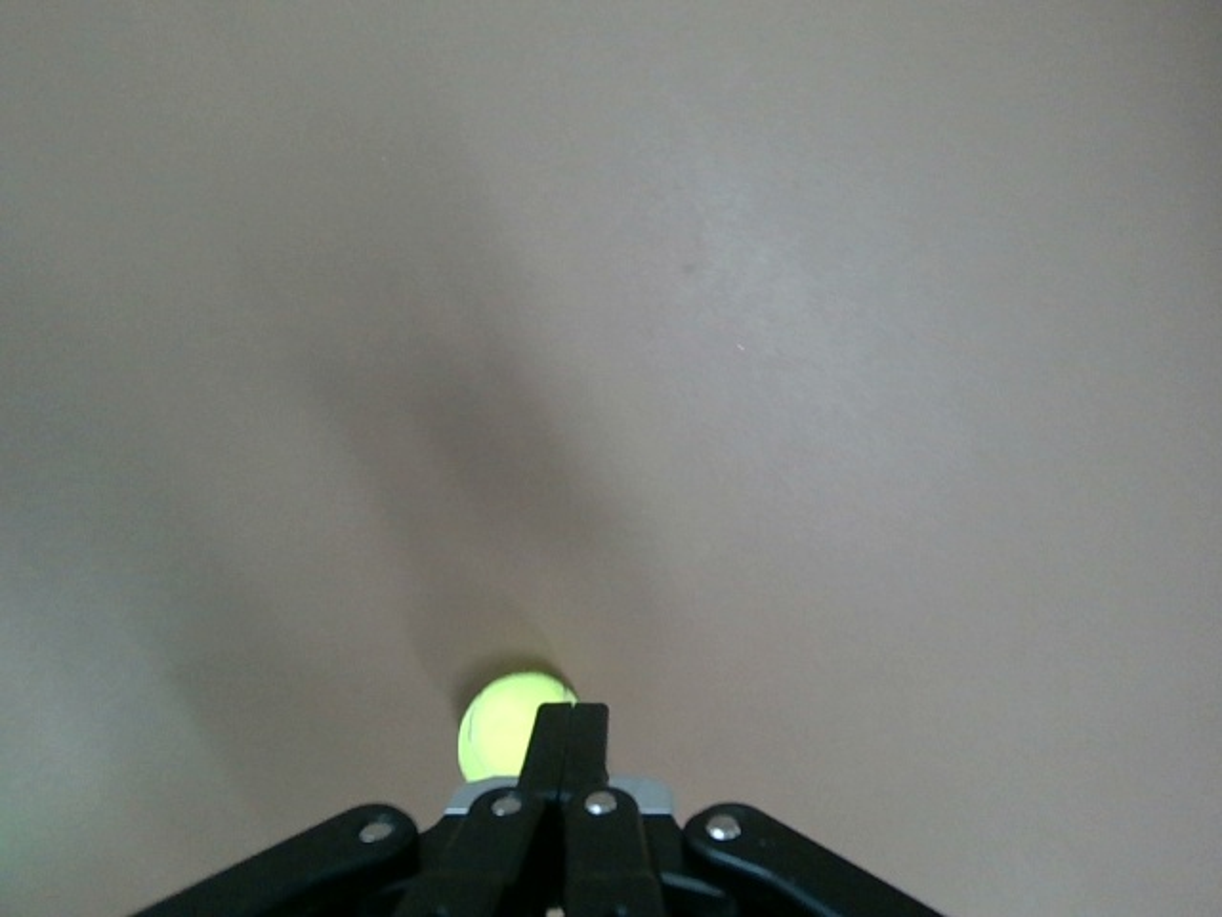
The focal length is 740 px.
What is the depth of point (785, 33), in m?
0.333
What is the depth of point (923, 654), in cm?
38.9
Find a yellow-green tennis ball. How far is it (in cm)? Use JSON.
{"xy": [499, 721], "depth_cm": 36.1}
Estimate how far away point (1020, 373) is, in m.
0.359
